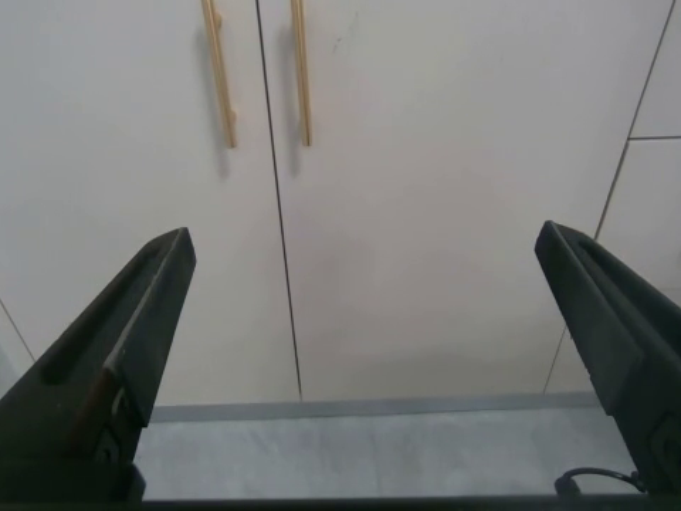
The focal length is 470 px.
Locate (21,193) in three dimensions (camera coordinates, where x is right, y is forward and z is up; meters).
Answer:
(-0.368, 0.528, 0.071)

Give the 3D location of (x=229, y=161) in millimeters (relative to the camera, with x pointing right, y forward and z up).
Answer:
(-124, 516, 104)

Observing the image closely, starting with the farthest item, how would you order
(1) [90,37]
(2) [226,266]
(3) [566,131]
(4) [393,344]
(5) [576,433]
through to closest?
(5) [576,433] > (4) [393,344] > (2) [226,266] > (3) [566,131] > (1) [90,37]

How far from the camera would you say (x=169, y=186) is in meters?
0.531

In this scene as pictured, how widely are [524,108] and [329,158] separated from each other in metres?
0.214

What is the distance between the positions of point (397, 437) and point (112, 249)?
0.555m

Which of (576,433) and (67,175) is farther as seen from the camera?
(576,433)

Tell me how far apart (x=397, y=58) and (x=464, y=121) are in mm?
100

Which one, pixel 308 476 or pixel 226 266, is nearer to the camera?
pixel 226 266

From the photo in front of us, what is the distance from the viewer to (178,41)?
446 millimetres

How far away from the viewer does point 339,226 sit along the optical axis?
1.865 feet

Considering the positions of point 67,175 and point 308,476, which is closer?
point 67,175

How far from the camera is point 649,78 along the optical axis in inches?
19.10

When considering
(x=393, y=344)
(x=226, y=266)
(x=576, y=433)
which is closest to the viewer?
(x=226, y=266)

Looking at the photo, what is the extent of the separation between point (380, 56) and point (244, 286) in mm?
328

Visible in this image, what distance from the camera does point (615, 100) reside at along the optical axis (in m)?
0.497

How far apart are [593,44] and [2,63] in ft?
1.923

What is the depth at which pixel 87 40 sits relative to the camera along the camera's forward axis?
442 mm

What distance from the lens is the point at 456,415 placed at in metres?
0.842

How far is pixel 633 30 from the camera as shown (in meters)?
0.458

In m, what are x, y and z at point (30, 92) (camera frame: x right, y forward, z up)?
(-0.316, 0.467, 0.166)

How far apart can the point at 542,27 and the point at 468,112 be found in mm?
102

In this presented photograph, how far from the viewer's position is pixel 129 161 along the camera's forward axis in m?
0.511
